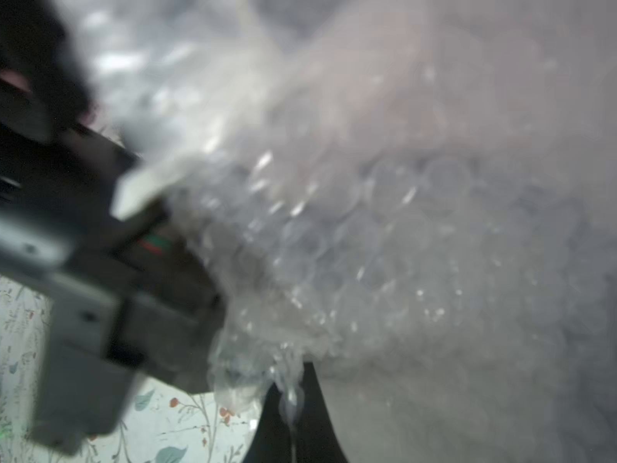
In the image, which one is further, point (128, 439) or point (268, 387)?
point (128, 439)

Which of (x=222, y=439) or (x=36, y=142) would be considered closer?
(x=36, y=142)

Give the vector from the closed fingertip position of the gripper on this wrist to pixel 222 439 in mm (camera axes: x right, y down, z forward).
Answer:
(-47, 67, 59)

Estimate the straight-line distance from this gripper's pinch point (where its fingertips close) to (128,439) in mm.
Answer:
187

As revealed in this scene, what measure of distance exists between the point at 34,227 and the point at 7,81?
0.035 meters

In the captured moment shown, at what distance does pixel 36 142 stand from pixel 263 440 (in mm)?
93

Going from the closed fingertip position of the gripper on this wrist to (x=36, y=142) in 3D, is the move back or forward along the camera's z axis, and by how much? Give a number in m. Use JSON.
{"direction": "back", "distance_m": 0.031}

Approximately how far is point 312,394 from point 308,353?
20 millimetres

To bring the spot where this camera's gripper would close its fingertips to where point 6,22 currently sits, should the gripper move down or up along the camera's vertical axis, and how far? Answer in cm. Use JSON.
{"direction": "up", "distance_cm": 8.6}

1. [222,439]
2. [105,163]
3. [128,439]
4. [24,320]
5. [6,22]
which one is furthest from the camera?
[24,320]

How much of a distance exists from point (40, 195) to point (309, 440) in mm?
90

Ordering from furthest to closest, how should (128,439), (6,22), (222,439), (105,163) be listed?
(128,439), (222,439), (105,163), (6,22)

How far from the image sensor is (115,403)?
5.9 cm

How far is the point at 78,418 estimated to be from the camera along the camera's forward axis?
6.1cm

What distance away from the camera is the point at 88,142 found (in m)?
0.069

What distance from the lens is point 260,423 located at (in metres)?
0.066

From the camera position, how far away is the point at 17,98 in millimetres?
61

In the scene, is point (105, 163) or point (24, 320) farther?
point (24, 320)

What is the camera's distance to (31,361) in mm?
291

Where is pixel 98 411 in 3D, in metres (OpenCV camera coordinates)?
(-0.051, 0.040, 0.060)

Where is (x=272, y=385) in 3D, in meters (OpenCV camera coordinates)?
(-0.011, 0.044, 0.080)

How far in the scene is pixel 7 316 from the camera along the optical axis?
0.361m

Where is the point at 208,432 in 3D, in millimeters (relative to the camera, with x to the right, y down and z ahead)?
(-63, 117, 160)

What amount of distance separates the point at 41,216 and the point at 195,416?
0.155m

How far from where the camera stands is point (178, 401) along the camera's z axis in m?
0.177

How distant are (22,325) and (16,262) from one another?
0.416m

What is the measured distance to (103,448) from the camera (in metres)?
0.199
